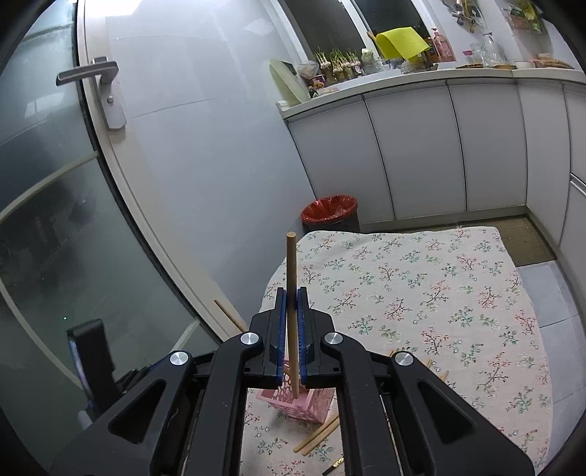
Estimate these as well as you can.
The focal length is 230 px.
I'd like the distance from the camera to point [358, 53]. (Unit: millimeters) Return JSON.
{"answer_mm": 1109}
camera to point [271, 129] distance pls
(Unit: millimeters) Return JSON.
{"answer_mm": 907}
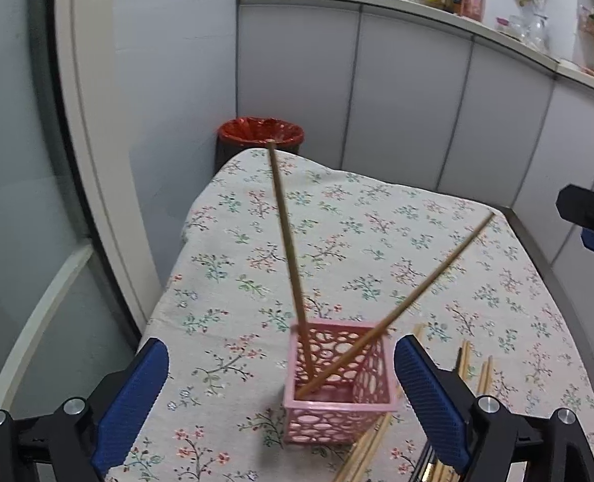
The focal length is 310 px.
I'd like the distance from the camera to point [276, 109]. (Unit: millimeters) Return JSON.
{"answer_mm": 1031}
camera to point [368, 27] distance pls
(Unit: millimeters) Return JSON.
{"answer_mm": 818}
